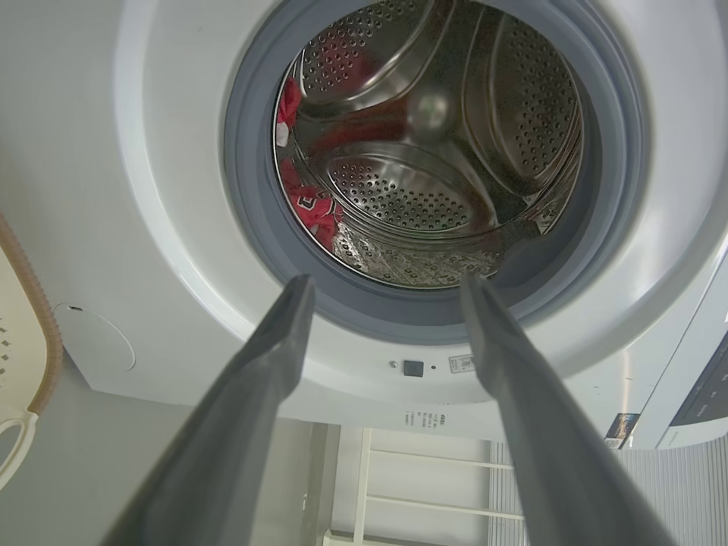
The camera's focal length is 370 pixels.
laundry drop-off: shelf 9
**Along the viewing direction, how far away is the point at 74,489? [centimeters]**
56.1cm

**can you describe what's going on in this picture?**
a gripper with two grey fingers is in front of an open white front-loading washing machine, seen sideways. there's some red clothing inside the metal drum. part of a cream basket shows at the left edge, and a pale rack is at the bottom.

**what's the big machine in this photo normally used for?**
it's used for washing clothes.

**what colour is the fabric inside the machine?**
mostly red, with some white and black

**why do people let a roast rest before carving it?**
resting helps the meat hold on to its juices when it's cut.

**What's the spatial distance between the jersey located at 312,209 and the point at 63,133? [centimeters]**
24.8cm

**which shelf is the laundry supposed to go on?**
shelf 9

